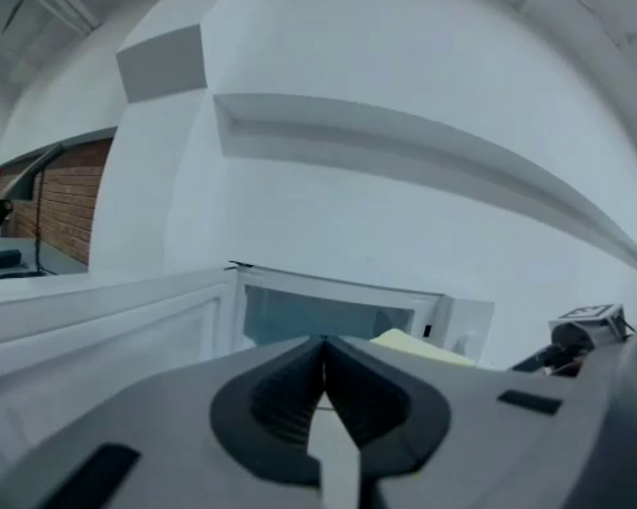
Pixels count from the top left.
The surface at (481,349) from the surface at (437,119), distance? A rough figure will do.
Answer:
Straight line: 60 cm.
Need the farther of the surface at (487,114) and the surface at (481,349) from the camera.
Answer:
The surface at (487,114), I'd say.
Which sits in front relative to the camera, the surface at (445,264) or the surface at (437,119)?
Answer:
The surface at (437,119) sits closer.
